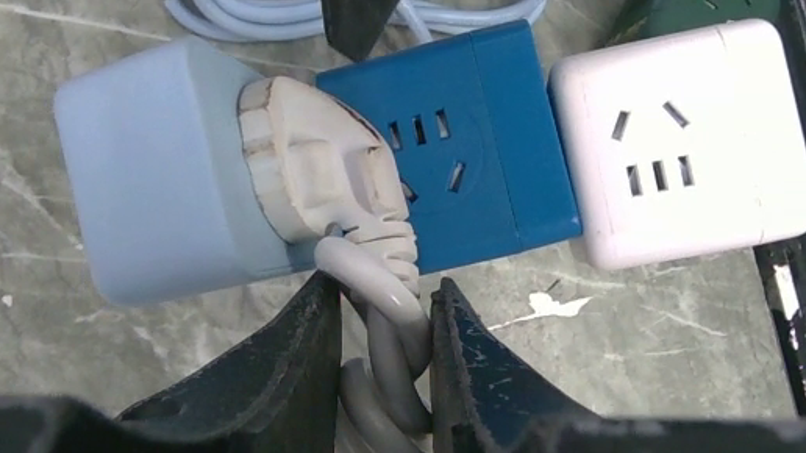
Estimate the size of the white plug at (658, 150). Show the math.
Actual size ≈ 5.7 cm
Endpoints: (571, 169), (798, 122)
Apparent size = √((798 - 571)² + (169 - 122)²) = 232 px
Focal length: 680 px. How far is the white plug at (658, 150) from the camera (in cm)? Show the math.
Depth = focal length × actual size / apparent size = 680 × 5.7 / 232 = 16.7 cm
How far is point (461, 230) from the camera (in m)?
0.170
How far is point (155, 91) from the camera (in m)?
0.110
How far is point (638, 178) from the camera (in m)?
0.167
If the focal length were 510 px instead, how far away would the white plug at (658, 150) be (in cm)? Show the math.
Depth = focal length × actual size / apparent size = 510 × 5.7 / 232 = 12.5 cm
